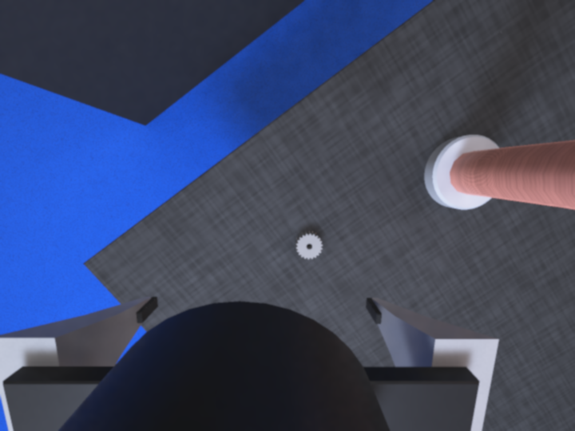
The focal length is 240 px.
Input: The point at [561, 258] or the point at [522, 32], which one's closer?
Options: the point at [522, 32] | the point at [561, 258]
Output: the point at [522, 32]
Input: The point at [508, 168] or the point at [420, 116], which one's closer?
Options: the point at [420, 116] | the point at [508, 168]
Output: the point at [508, 168]
Input: What's the spatial distance between the point at [522, 32] and the gear @ [311, 248]?
Options: 771 millimeters | 359 millimeters | 168 millimeters
Output: 359 millimeters
Input: What distance separates the gear @ [311, 248] from the camera?
Options: 311 millimeters | 456 millimeters | 212 millimeters
Output: 311 millimeters
Input: Give the depth of the point at [567, 292] relative to the camera.
Options: 167 millimeters | 348 millimeters
Output: 348 millimeters
